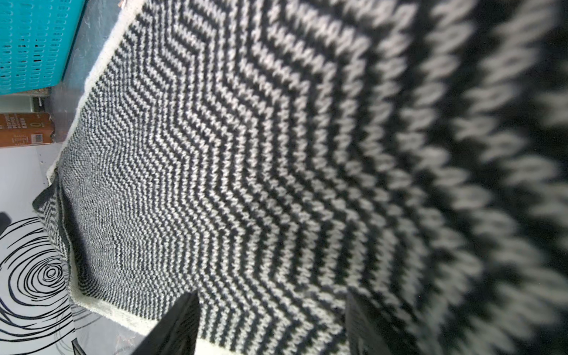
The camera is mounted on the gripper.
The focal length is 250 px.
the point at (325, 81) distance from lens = 9 cm
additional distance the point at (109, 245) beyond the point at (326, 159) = 17 cm
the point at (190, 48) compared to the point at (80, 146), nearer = the point at (190, 48)
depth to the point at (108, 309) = 30 cm
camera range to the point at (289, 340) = 12 cm
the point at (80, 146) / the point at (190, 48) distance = 24 cm
